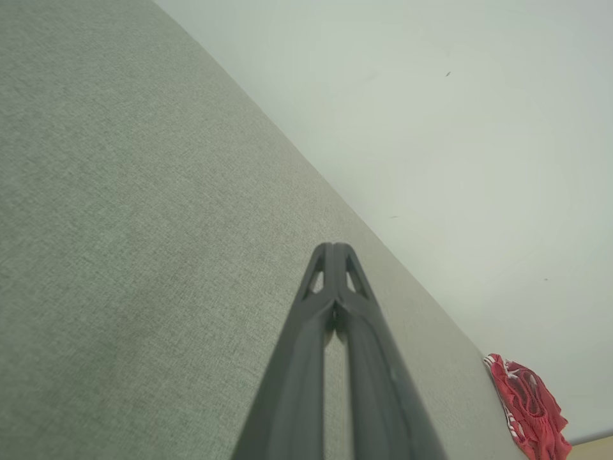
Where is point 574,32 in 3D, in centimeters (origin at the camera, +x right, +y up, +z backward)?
(45.2, 33.5, -48.8)

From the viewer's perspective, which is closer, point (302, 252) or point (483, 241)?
point (302, 252)

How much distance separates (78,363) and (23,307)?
3.4 centimetres

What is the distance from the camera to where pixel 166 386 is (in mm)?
158

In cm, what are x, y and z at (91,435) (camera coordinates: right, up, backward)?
(-9.1, -8.7, -12.6)

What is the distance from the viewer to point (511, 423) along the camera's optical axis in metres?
0.495

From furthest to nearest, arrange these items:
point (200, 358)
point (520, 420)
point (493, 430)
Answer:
point (520, 420), point (493, 430), point (200, 358)

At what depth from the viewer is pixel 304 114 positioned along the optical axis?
609mm

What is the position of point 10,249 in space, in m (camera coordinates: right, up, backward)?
(-0.135, -0.009, -0.141)

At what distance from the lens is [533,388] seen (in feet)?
1.736

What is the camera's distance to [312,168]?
1.504 feet

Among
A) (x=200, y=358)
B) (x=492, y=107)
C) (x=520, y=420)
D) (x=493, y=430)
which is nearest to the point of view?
(x=200, y=358)

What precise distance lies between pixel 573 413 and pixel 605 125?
1032 millimetres

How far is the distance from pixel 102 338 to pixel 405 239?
2.176 feet

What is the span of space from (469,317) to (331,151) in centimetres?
60.0

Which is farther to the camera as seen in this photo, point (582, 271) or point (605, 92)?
point (582, 271)

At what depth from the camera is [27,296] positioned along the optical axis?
137 millimetres

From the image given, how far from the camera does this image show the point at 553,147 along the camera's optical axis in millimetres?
583

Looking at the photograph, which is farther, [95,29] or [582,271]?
[582,271]

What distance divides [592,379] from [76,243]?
4.462 feet

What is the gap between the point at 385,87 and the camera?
0.567 meters

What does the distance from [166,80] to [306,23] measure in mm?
335

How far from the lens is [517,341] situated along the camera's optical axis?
0.851 metres
